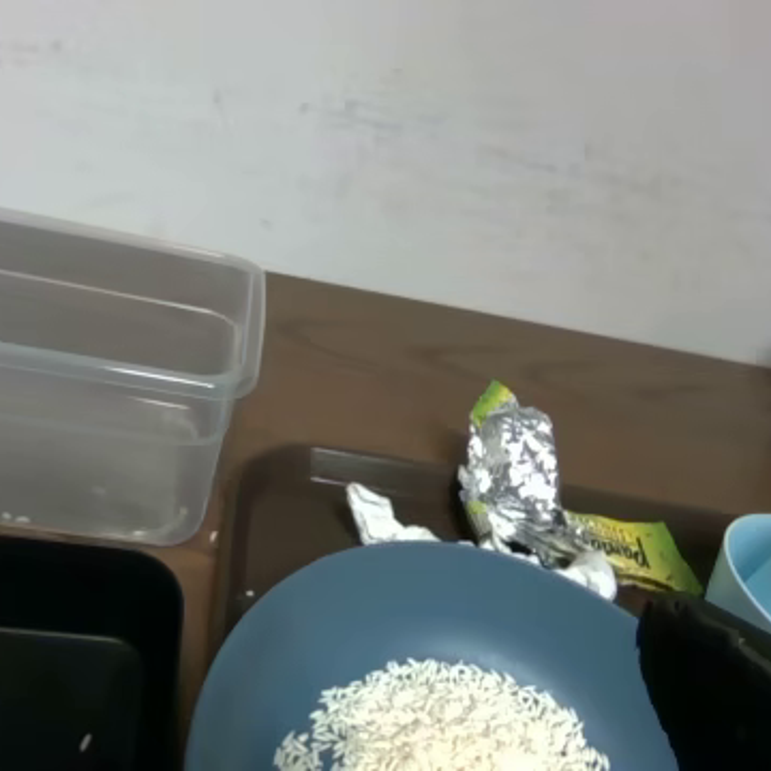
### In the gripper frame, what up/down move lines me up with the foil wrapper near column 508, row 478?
Down 13.1 centimetres.

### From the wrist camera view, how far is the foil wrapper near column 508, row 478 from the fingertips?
28.7 centimetres.

